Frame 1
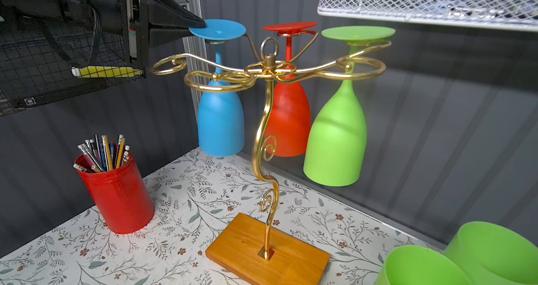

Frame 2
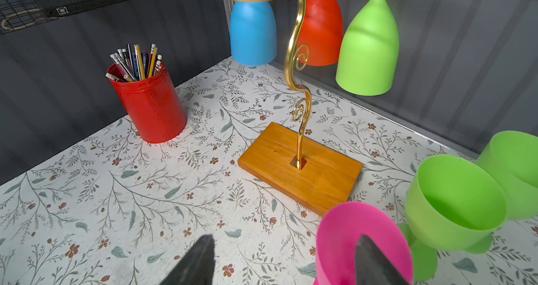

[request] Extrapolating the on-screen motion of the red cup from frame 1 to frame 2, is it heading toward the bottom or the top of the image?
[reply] The top.
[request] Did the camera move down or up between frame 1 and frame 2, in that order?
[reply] Down.
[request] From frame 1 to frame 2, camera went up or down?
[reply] Down.
